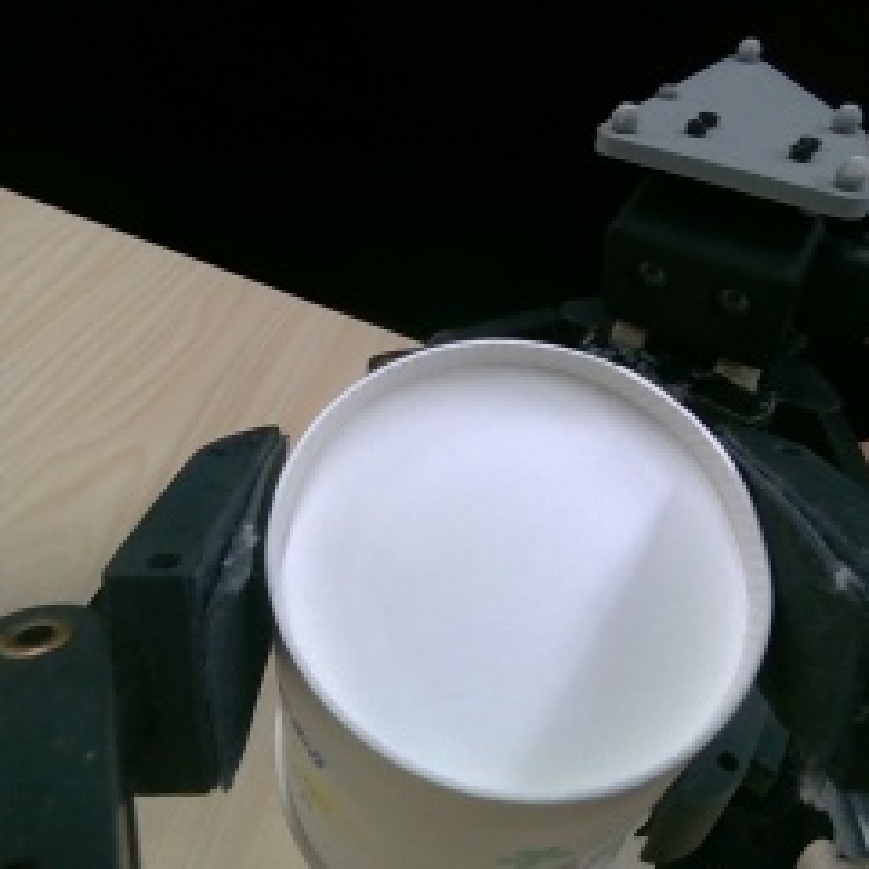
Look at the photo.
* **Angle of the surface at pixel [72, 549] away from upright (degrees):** 90
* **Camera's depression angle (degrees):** 33
